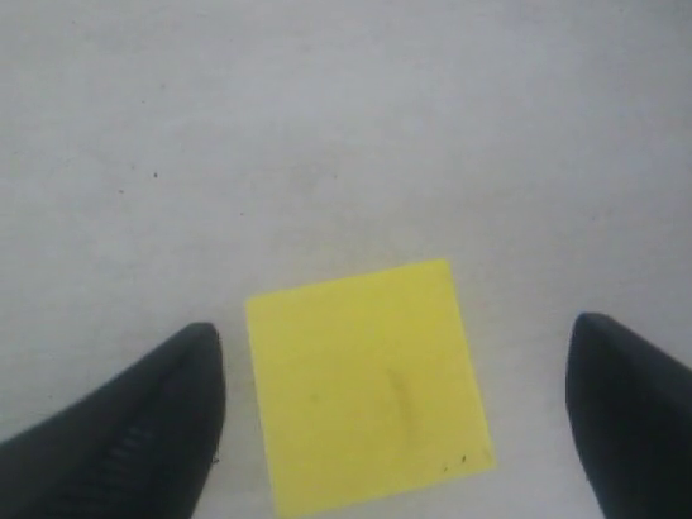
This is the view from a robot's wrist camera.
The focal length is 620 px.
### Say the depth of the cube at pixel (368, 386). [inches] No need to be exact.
Its depth is about 7 in.

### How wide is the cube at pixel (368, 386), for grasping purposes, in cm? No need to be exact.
About 6 cm across.

